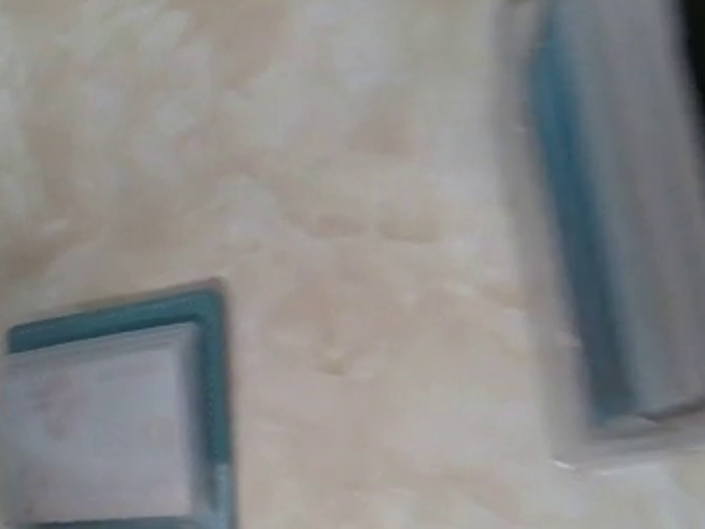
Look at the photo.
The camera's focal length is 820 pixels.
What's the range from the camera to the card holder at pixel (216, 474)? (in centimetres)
about 26.0cm
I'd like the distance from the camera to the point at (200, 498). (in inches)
about 10.1in
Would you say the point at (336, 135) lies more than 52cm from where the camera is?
no
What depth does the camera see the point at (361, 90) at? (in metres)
about 0.262m
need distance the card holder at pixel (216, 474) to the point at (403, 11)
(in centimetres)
about 15.6cm
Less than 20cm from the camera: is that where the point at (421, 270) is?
no
